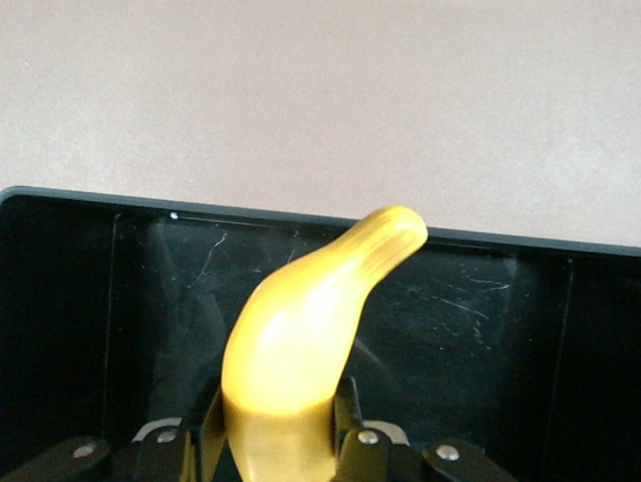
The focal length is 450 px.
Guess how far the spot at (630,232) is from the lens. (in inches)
11.4 inches

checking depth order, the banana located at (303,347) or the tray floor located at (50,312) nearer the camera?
The banana

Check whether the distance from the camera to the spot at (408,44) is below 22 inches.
Yes

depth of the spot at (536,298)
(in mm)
292 millimeters

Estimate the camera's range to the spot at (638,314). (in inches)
9.6 inches

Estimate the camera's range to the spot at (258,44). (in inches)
11.1 inches

